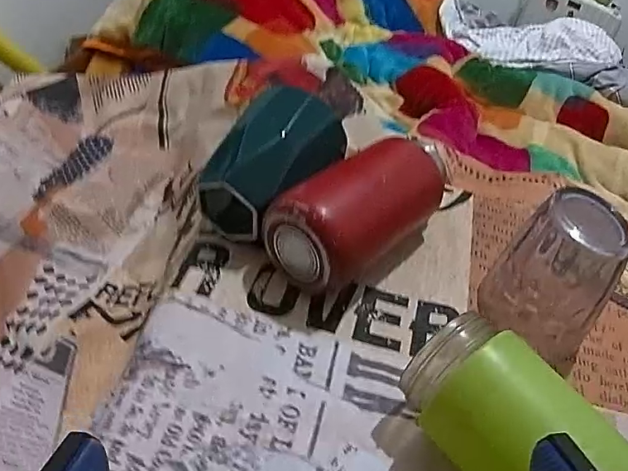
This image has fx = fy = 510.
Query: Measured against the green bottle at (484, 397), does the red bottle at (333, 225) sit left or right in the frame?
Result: left
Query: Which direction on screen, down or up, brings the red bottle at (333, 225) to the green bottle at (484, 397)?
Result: down
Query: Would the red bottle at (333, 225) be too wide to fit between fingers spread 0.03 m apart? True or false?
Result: true
